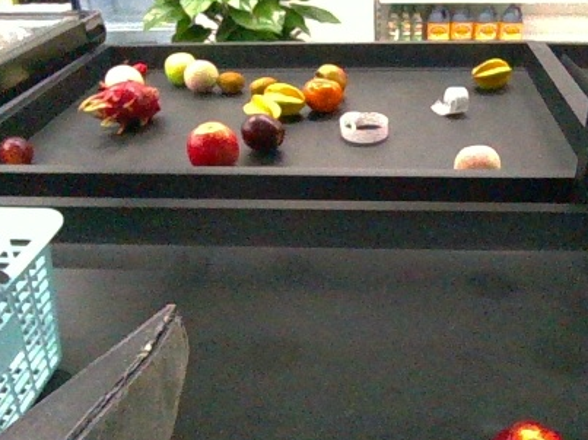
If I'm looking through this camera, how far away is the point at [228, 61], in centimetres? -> 159.5 cm
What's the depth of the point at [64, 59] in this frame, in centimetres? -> 147.5 cm
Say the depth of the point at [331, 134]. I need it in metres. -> 1.197 m
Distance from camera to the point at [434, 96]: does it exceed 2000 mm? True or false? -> False
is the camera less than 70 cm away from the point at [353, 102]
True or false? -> False
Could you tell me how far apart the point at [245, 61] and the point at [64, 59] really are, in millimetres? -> 445 mm
